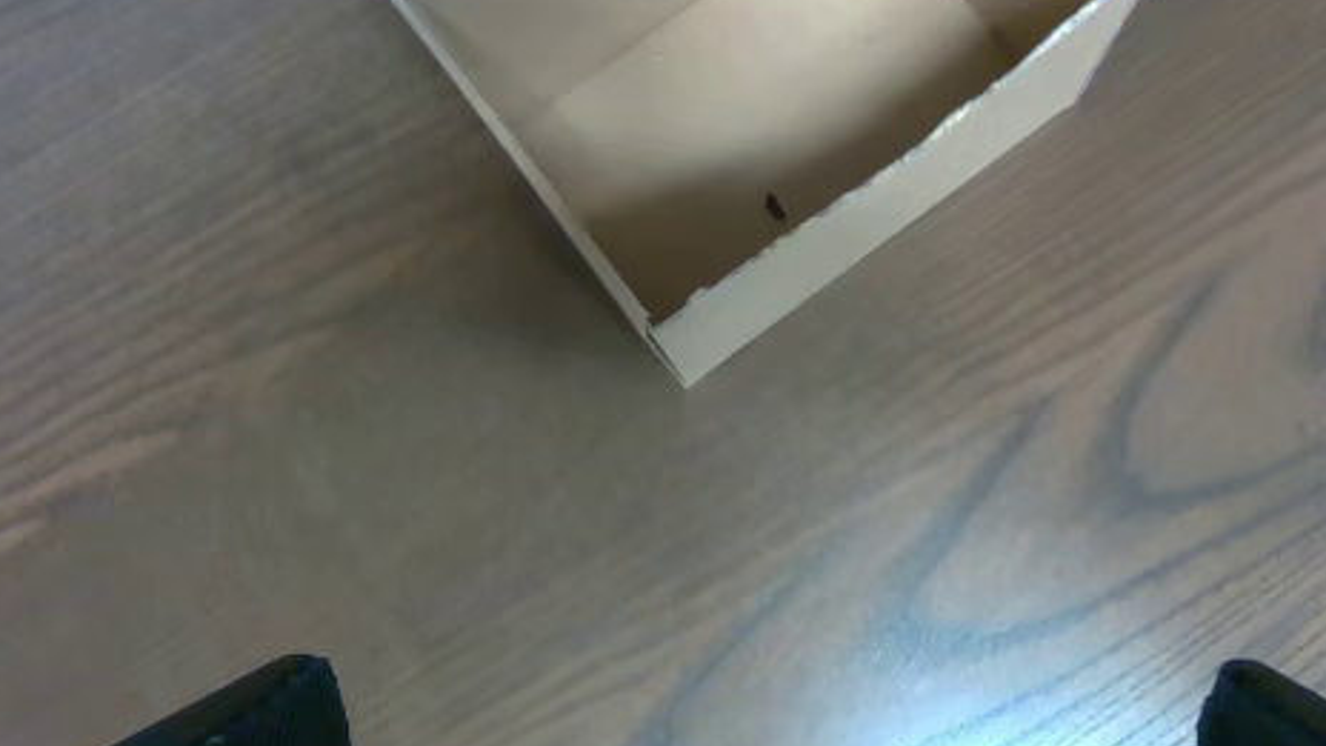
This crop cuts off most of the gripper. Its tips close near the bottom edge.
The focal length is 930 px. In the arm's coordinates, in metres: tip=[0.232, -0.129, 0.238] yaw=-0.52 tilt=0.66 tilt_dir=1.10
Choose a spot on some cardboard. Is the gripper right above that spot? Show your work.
Cardboard: pixel (750, 47)
Where the gripper would land: (781, 611)
Offset right in the picture ≈ -0.014 m
Offset up in the picture ≈ 0.224 m
Picture right, in the arm's axes = (cos(yaw), sin(yaw)) = (cos(-0.52), sin(-0.52)) = (0.868, -0.497)
Picture up, in the arm's axes = (-sin(yaw), cos(yaw)) = (0.497, 0.868)
Move = offset right * picture right + offset up * picture up = -0.014 * (0.868, -0.497) + 0.224 * (0.497, 0.868) = (0.099, 0.201) m
Goal = tip + move = (0.232, -0.129) + (0.099, 0.201) = (0.331, 0.072) m
Distance to move = sqrt(0.099^2 + 0.201^2) = 0.224 m
Lined up (within 0.02 m)? 0.224 >= 0.02, so no
